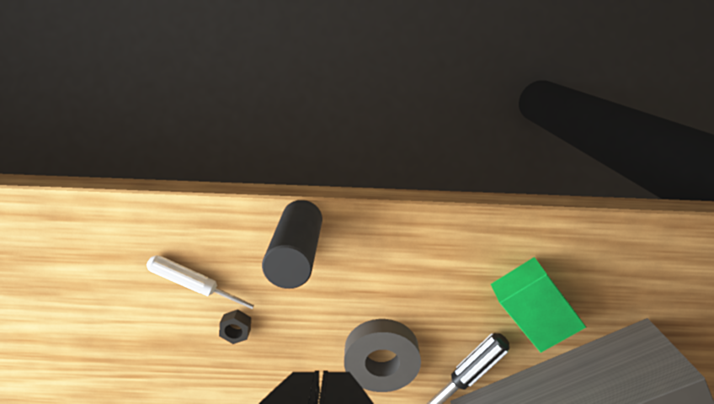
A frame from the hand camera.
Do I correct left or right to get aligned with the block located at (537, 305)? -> right
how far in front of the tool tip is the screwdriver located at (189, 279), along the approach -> 24.3 cm
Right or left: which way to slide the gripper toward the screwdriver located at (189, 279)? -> left
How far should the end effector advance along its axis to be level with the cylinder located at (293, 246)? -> 16.2 cm
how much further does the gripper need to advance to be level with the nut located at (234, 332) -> 26.6 cm
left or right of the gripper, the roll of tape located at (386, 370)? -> right
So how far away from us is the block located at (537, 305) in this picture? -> 35.9 cm
